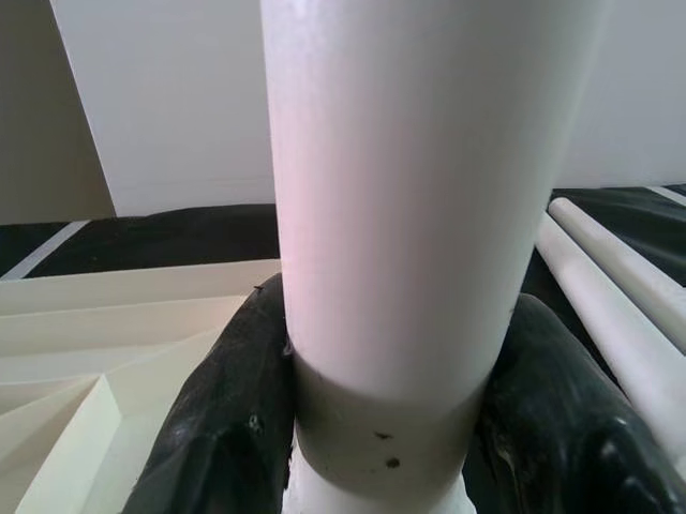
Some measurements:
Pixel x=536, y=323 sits 0.066 meters from the camera.
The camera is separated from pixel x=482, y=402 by 0.067 meters.
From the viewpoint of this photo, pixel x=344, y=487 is 0.073 meters away.
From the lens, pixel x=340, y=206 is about 0.053 meters away.
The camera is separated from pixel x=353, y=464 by 0.070 meters.
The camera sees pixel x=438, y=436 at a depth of 0.066 meters.
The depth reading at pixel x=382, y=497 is 0.072 meters.
